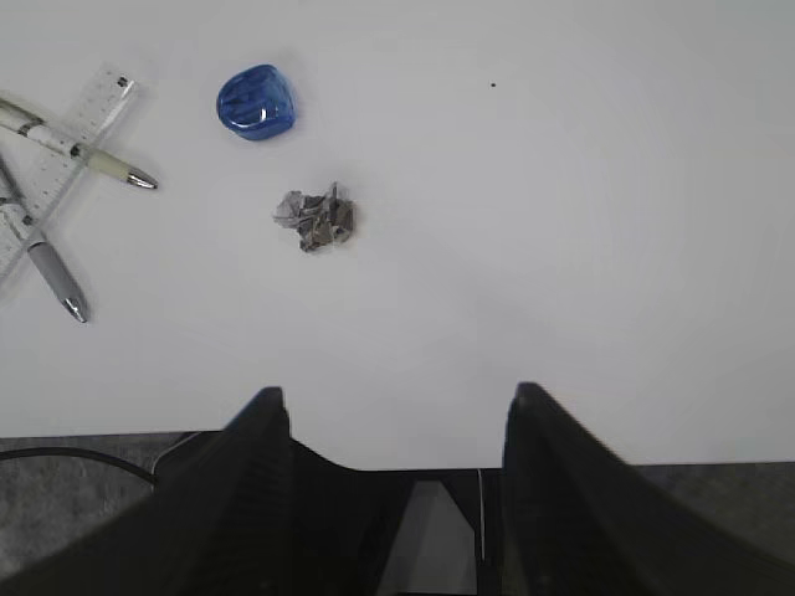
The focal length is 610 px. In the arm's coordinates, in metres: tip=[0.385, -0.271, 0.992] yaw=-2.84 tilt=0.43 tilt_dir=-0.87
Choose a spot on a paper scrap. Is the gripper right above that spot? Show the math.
Paper scrap: pixel (316, 219)
Where the gripper would land: (456, 309)
Error right in the image ≈ -0.074 m
Error up in the image ≈ 0.050 m
Image right, in the arm's axes = (cos(yaw), sin(yaw)) = (cos(-2.84), sin(-2.84)) = (-0.955, -0.297)
Image up, in the arm's axes = (-sin(yaw), cos(yaw)) = (0.297, -0.955)
Move = error right × image right + error up × image up = -0.074 × (-0.955, -0.297) + 0.050 × (0.297, -0.955) = (0.086, -0.026) m
Target = tip + move = (0.385, -0.271) + (0.086, -0.026) = (0.471, -0.297) m
Length of the move = √(0.086² + (-0.026)²) = 0.090 m
Lined up (within 0.02 m)? 0.090 ≥ 0.02, so no
